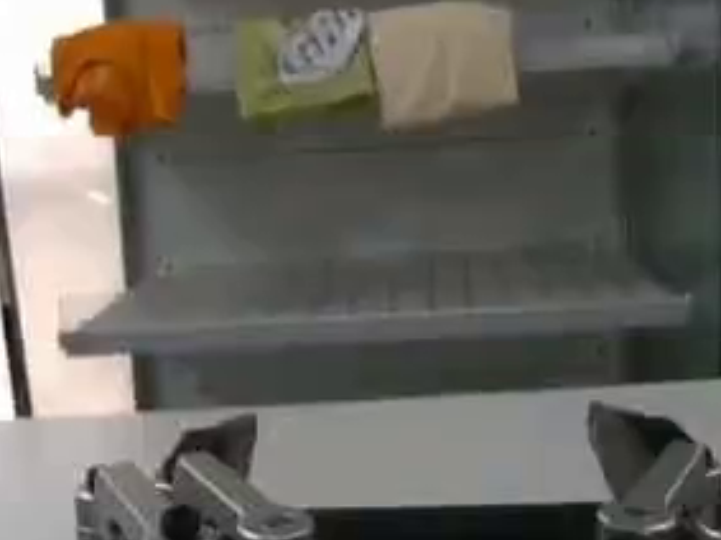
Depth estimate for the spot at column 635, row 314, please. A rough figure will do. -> 1.17 metres
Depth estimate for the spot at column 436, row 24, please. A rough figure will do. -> 1.12 metres
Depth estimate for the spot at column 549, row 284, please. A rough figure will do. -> 1.28 metres
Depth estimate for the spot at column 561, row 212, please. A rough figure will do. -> 1.53 metres
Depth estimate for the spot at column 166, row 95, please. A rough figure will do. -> 1.14 metres
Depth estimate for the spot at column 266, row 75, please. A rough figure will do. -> 1.14 metres
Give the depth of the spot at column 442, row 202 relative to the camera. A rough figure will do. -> 1.53 metres
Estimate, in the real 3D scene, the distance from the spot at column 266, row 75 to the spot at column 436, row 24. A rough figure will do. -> 0.24 metres
